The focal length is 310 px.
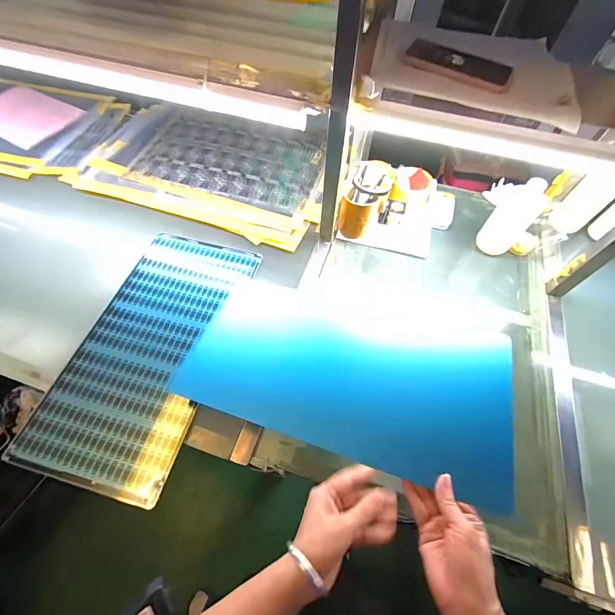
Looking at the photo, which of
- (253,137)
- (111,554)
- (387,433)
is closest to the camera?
(387,433)

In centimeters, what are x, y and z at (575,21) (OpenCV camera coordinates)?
(104.7, -111.9, 120.2)

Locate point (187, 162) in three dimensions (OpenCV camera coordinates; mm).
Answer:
(-329, -397, 844)

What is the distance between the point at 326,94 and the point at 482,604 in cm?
64.1

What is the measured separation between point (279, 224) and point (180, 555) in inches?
47.33

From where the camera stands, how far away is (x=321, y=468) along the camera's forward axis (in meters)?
0.491

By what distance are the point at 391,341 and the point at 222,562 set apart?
3.579 ft

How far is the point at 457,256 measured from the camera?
0.736 metres

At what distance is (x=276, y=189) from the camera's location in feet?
2.605

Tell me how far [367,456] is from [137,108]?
121.0cm

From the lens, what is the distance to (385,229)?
757 millimetres

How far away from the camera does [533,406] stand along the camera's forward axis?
1.813 ft

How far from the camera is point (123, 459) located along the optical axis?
1.572 feet

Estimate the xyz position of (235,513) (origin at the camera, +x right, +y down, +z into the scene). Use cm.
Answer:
(-26.9, 77.1, 114.9)

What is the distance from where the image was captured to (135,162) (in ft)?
2.722

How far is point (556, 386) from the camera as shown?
56.7 centimetres

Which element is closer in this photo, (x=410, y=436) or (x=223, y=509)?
(x=410, y=436)

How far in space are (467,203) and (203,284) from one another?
706mm

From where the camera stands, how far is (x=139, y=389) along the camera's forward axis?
0.534 metres

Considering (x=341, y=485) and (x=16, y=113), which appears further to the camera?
(x=16, y=113)

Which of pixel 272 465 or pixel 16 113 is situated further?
pixel 16 113

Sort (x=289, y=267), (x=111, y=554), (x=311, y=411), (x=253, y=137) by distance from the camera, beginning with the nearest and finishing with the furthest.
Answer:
(x=311, y=411), (x=289, y=267), (x=253, y=137), (x=111, y=554)

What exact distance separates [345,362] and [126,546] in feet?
3.671
